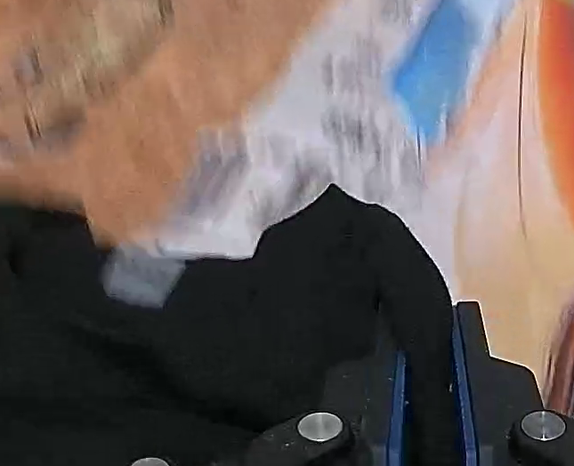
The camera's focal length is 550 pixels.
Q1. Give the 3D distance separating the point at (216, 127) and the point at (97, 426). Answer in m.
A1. 0.193 m

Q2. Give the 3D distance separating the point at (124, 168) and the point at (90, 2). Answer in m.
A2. 0.213 m

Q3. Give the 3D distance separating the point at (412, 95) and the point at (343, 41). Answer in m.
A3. 0.072 m

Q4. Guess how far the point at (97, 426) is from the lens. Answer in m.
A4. 0.172 m

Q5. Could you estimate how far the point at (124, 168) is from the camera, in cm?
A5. 30.1 cm

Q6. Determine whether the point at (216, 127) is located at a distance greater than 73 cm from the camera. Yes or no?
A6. No

